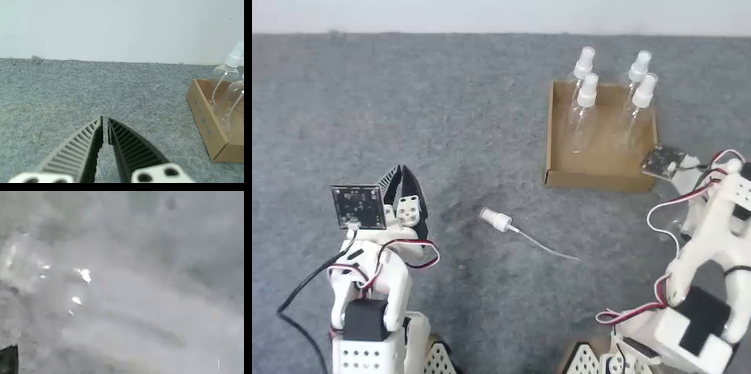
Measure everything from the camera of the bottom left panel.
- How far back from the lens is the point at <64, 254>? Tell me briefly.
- Approximately 16 centimeters.
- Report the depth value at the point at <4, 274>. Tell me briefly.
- 16 centimeters.
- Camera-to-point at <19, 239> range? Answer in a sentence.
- Its depth is about 15 centimeters.
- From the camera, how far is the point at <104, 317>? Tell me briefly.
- Approximately 17 centimeters.
